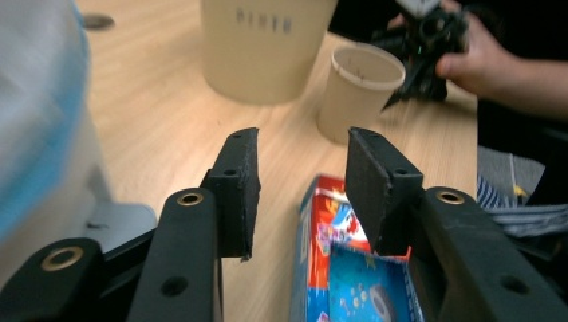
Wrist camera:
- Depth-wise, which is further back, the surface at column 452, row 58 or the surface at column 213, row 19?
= surface at column 452, row 58
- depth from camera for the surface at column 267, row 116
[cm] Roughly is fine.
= 33
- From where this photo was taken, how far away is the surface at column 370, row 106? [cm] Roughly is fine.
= 27
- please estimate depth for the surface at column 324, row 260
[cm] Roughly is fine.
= 17
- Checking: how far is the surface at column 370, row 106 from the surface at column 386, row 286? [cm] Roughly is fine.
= 15
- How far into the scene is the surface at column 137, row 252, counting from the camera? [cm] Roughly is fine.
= 7
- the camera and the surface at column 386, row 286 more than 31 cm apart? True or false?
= false
